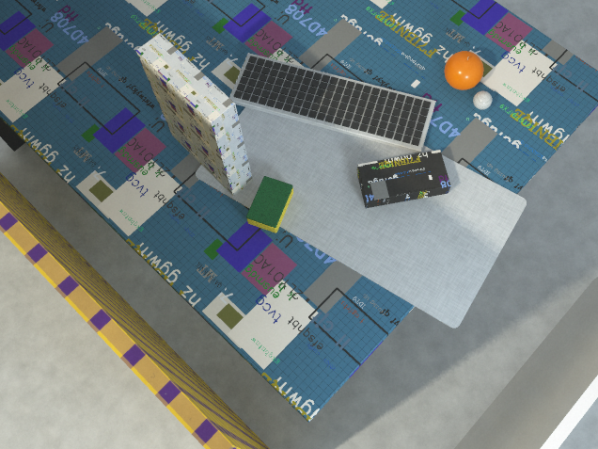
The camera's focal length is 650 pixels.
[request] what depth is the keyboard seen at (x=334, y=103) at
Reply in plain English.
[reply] 1.42 metres or so.
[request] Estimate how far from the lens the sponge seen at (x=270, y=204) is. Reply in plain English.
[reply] Roughly 1.31 metres from the viewpoint.
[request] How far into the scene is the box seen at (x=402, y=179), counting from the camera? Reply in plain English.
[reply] 1.32 metres.
